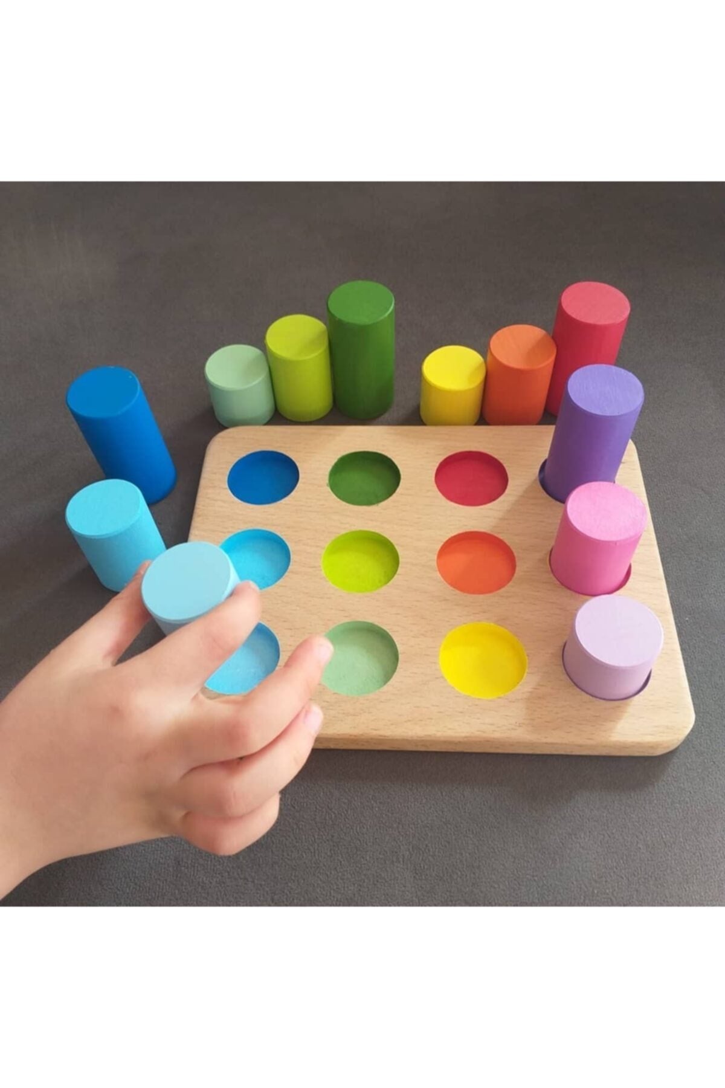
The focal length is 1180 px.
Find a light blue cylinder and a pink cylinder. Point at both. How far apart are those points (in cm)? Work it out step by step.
Light blue cylinder: at (113, 530), depth ≈ 45.4 cm
Pink cylinder: at (597, 538), depth ≈ 43.5 cm
Offset in the image plane ≈ 18.2 cm
Depth offset = 45.4 - 43.5 = 1.9 cm
Total distance = sqrt(offset in the image plane^2 + depth offset^2) = sqrt(18.2^2 + 1.9^2) = 18.3 cm
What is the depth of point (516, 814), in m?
0.436
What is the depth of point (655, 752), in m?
0.442
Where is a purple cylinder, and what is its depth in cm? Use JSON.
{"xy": [591, 428], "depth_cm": 45.5}
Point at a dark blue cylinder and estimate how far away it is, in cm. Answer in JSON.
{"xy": [122, 430], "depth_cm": 48.4}
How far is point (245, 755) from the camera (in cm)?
35.5
